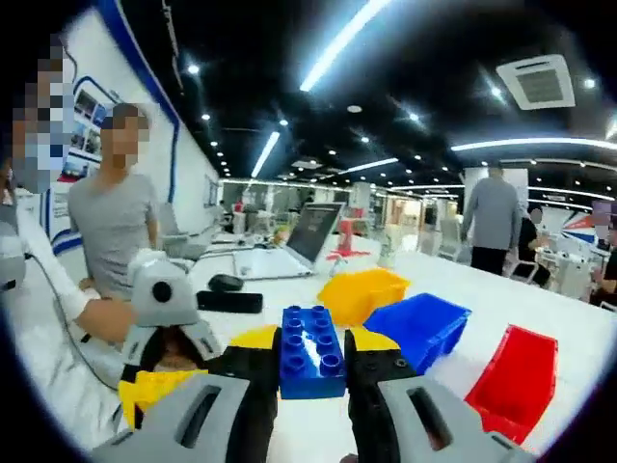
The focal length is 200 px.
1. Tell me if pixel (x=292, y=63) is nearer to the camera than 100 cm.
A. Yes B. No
B. No
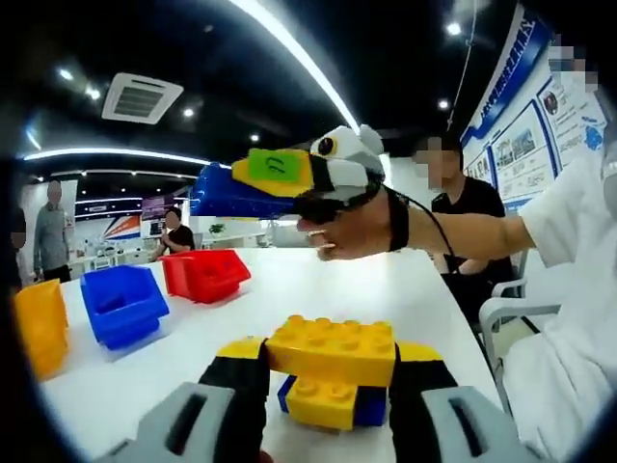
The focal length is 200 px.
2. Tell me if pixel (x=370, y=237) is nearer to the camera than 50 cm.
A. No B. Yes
B. Yes
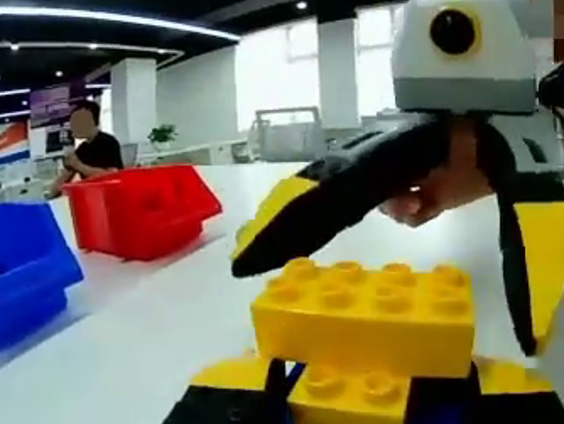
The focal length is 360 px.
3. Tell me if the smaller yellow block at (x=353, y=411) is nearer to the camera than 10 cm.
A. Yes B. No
A. Yes
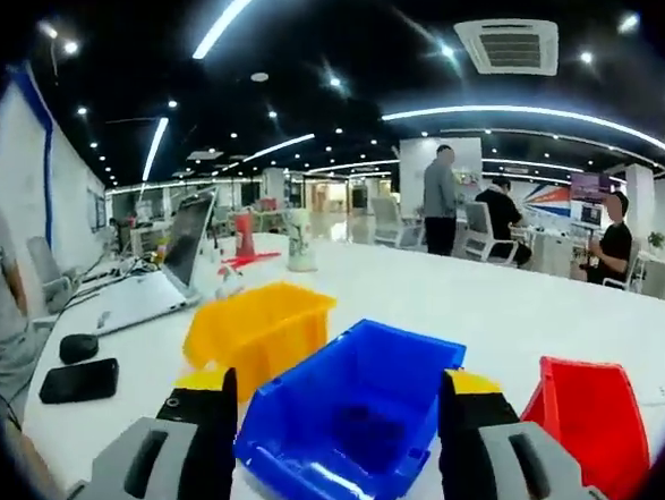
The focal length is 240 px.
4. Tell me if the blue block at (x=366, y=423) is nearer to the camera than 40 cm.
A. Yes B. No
A. Yes
